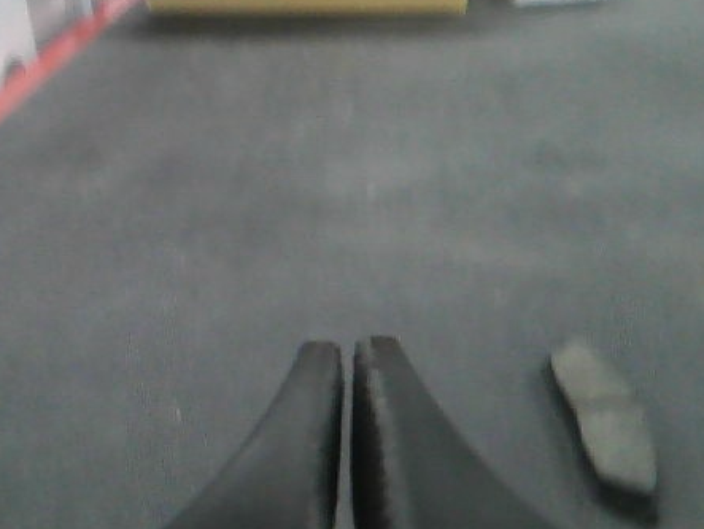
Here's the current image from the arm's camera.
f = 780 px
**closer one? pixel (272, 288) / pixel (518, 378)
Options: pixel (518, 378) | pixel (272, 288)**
pixel (518, 378)

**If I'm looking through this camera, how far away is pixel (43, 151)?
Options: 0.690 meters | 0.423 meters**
0.690 meters

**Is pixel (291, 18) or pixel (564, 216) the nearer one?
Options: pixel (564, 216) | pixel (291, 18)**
pixel (564, 216)

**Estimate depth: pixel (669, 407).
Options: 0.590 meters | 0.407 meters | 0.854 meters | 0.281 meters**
0.407 meters

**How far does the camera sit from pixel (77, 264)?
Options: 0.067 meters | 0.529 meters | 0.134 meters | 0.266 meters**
0.529 meters

